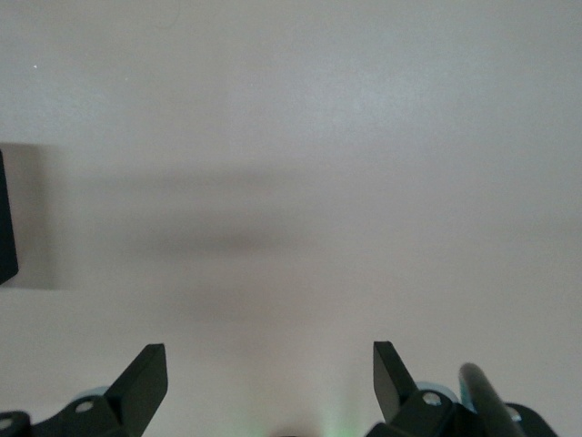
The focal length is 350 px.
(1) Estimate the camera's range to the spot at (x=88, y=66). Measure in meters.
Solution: 0.528 meters.
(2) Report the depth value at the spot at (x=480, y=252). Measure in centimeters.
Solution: 58.6 centimeters.
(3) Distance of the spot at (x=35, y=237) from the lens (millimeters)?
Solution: 599 millimeters.
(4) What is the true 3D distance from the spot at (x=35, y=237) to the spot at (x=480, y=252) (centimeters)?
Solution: 75.9 centimeters.
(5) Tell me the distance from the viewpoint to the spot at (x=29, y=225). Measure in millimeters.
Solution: 594 millimeters.
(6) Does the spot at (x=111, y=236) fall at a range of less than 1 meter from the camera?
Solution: Yes.
